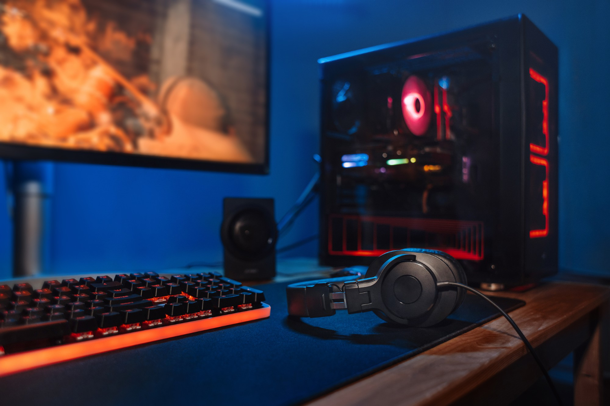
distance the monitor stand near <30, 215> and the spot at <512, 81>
82.5 cm
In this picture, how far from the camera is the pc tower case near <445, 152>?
87.0 cm
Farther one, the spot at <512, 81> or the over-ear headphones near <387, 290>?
The spot at <512, 81>
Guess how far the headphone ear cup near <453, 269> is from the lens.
56.6 cm
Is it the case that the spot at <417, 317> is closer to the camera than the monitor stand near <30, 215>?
Yep
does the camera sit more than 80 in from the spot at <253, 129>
Nope
